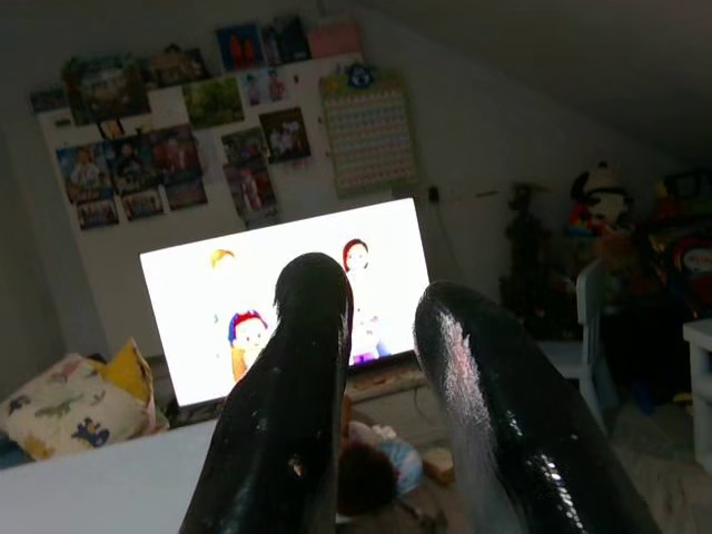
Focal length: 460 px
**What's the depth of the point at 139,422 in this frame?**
1.222 m

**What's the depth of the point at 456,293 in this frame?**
0.083 m

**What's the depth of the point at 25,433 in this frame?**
1.132 m

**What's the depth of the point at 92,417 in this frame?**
1.164 m

